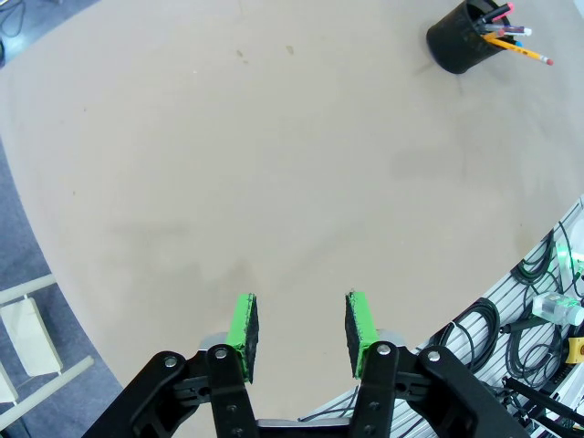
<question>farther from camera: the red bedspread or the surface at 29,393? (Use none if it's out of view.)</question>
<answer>none</answer>
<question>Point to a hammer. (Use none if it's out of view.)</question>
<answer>none</answer>
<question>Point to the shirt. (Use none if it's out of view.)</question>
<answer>none</answer>
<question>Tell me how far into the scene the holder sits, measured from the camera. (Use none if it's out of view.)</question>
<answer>12.7 inches</answer>
